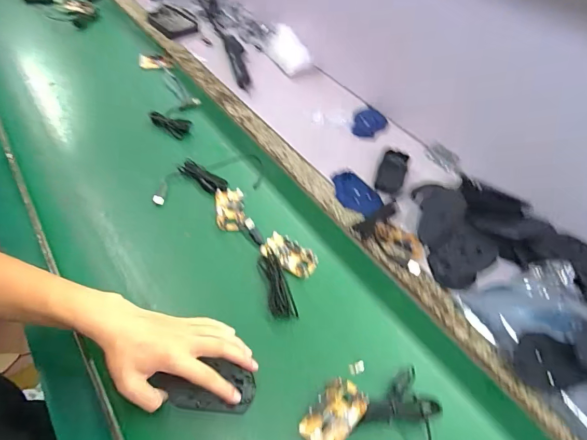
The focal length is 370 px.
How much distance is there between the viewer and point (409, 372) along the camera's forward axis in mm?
464

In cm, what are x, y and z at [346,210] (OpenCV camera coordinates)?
(8.8, -1.6, 63.8)

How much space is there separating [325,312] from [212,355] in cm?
17.1

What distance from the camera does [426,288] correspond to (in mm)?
558

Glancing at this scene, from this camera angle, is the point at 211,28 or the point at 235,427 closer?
the point at 235,427

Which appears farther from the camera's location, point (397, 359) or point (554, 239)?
point (554, 239)

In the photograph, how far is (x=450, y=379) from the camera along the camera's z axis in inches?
18.41

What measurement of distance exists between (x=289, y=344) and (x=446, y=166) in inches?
18.71

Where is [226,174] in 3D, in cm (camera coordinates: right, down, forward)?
(-12.0, -8.1, 64.7)

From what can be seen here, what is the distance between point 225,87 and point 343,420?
721 mm

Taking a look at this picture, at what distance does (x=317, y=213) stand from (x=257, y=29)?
680 millimetres

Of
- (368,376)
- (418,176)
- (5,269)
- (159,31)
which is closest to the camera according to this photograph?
(5,269)

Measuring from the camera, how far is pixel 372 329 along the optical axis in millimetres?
502

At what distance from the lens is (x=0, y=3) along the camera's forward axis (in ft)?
3.563

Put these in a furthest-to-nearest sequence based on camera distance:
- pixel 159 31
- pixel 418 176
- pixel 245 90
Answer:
pixel 159 31
pixel 245 90
pixel 418 176

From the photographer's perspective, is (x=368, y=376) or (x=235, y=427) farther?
(x=368, y=376)

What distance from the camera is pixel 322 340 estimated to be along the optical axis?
1.608 feet

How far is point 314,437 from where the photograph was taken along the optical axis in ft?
1.321

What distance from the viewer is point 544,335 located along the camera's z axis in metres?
0.503

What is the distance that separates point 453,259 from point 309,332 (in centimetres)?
25.1

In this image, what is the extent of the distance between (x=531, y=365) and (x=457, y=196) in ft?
0.860

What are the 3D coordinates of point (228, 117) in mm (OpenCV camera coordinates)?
(-141, -220, 779)

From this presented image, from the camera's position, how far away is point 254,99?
84.9 centimetres
